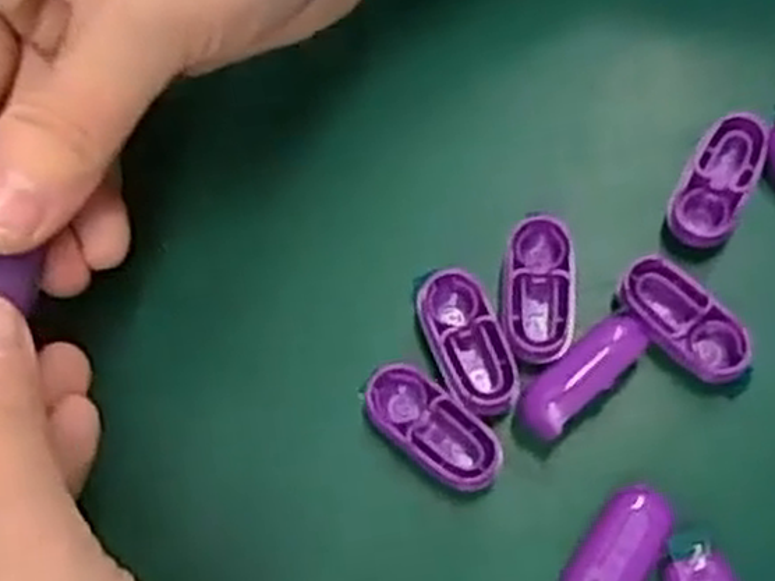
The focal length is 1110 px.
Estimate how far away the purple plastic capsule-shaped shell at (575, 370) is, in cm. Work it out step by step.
Endpoints: (523, 428), (638, 323)
Real span ≈ 3.5 cm
Span in pixels = √((638 - 523)² + (428 - 323)²) = 156 px
Distance = focal length · real span / span in pixels = 1110 · 3.5 / 156 = 24.9 cm
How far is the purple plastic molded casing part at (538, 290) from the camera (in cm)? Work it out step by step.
Endpoints: (538, 214), (538, 366)
Real span ≈ 3.5 cm
Span in pixels = 366 - 214 = 152 px
Distance = focal length · real span / span in pixels = 1110 · 3.5 / 152 = 25.6 cm
